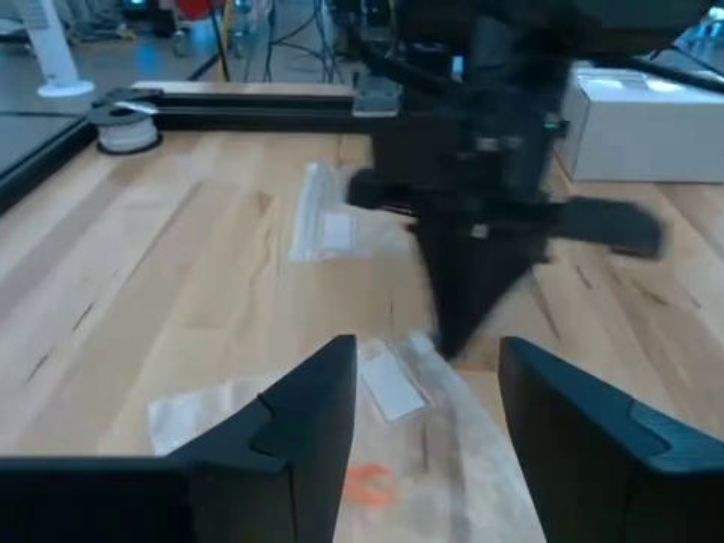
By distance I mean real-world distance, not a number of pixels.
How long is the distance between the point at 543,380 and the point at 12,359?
31.6 cm

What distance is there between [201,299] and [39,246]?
0.512ft

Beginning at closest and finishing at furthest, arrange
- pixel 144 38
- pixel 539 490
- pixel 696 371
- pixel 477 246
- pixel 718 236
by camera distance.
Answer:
pixel 539 490
pixel 477 246
pixel 696 371
pixel 718 236
pixel 144 38

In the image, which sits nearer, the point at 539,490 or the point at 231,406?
the point at 539,490

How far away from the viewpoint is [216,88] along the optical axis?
654 mm

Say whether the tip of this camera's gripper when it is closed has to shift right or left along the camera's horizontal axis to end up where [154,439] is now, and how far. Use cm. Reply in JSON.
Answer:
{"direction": "left", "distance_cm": 11.8}

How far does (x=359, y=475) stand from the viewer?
0.746 feet

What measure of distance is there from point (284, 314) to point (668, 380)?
0.767 feet

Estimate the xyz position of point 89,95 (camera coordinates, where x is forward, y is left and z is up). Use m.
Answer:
(2.983, 1.613, 1.043)

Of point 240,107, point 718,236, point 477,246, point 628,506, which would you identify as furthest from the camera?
point 240,107

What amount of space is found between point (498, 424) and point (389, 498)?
0.07m

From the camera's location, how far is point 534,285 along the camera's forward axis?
0.34m

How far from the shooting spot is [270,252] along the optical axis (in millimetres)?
374

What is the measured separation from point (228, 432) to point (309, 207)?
37.2 centimetres

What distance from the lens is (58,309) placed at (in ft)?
1.07

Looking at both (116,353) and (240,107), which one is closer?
(116,353)

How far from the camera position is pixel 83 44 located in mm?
3859

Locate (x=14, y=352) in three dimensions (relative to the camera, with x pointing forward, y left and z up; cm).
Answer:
(29.7, 20.4, -4.8)

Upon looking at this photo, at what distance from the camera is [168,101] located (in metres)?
0.60

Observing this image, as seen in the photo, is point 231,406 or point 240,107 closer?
point 231,406

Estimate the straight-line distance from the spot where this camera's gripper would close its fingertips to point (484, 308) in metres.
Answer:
0.17

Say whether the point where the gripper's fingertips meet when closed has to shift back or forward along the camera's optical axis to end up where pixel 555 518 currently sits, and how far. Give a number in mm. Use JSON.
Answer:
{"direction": "back", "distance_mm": 31}

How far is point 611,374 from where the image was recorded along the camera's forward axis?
0.27m

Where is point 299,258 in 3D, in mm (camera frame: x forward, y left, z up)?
(368, 46, 9)

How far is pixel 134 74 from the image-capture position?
3.27m

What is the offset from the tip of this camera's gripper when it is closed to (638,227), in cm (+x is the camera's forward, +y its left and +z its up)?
(9.3, -10.2, 3.9)

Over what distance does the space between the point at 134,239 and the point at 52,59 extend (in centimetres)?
320.4
